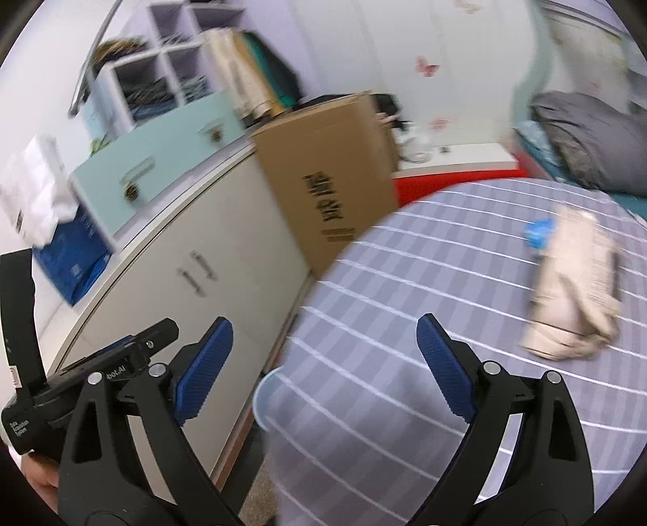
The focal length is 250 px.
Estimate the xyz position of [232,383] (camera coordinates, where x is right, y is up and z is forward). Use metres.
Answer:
(-0.343, -0.500, 0.785)

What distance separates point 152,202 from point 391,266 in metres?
0.75

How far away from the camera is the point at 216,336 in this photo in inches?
3.60

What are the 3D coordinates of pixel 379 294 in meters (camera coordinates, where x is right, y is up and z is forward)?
(0.057, -0.047, 0.254)

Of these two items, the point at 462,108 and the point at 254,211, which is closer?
the point at 254,211

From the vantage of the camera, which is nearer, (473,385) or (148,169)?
(473,385)

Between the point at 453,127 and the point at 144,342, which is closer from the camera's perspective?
the point at 144,342

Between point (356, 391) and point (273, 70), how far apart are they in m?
1.25

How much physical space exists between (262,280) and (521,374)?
0.95 meters

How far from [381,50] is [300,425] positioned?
5.096ft

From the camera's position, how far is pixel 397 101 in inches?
48.07

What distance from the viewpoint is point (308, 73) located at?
46.56 inches

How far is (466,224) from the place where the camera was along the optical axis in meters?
0.29

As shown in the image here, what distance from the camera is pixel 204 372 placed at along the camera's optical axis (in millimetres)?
78

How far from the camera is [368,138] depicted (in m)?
0.78

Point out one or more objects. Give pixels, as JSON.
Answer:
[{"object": "beige crumpled bag", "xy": [574, 291]}, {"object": "blue scrap", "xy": [540, 233]}]

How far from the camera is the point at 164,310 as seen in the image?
58.7 cm

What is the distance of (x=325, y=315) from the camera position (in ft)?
0.84
